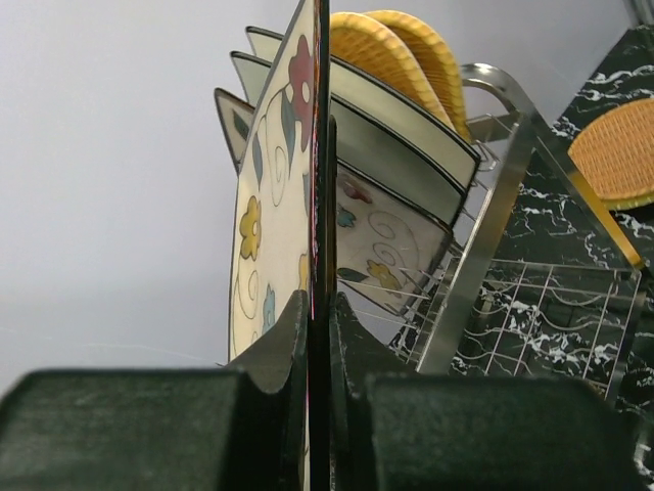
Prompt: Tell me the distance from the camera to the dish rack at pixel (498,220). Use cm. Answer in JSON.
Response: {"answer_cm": 30.4}

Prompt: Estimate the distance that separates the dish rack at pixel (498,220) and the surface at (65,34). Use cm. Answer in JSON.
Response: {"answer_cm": 50.6}

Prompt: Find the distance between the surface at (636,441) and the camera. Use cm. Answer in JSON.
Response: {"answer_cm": 45.4}

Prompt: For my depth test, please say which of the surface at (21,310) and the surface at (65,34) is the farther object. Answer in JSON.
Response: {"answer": "surface at (21,310)"}

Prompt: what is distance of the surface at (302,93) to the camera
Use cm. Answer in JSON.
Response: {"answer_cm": 15.2}

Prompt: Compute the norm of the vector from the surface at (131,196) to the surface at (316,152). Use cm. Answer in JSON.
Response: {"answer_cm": 49.1}

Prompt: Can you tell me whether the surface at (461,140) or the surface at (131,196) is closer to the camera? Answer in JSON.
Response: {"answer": "surface at (461,140)"}

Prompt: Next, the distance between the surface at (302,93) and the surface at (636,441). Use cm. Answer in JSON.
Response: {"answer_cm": 55.0}

